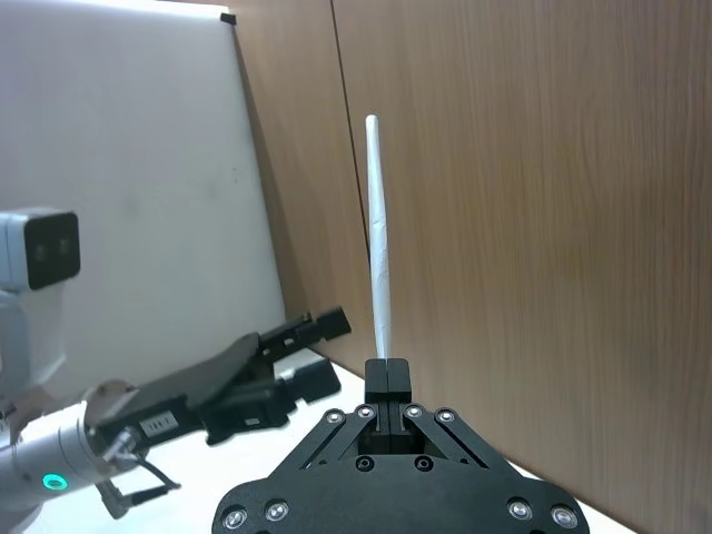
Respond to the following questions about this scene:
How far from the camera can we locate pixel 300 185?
78.1 centimetres

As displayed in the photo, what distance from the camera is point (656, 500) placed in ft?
1.236

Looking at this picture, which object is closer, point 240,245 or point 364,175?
point 364,175

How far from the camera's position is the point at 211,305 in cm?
90.6

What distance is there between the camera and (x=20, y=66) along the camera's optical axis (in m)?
0.685

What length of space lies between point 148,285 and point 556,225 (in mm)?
732

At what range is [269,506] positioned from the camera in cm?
9.4

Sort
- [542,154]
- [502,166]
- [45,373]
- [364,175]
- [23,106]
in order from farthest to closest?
1. [23,106]
2. [364,175]
3. [502,166]
4. [542,154]
5. [45,373]

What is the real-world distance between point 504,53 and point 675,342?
277 mm

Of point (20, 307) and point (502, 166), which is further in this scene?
point (502, 166)

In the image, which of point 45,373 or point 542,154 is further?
point 542,154

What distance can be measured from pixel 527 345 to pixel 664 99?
0.827 feet

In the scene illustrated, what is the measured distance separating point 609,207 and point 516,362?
0.643 feet

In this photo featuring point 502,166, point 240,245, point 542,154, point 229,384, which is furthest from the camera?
point 240,245

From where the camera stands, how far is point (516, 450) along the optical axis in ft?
1.650

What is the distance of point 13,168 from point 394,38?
636mm

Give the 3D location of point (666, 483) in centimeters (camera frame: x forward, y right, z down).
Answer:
(36.5, 26.1, 18.3)

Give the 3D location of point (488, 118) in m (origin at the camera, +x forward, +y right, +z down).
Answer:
(0.417, 0.125, -0.143)

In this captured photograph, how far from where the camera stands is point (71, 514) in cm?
55.3

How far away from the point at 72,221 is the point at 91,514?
47.5cm

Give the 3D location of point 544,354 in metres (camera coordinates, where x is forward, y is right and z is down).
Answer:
(0.435, 0.186, 0.087)

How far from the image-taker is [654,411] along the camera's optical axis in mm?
357

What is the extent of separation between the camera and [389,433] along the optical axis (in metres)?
0.134
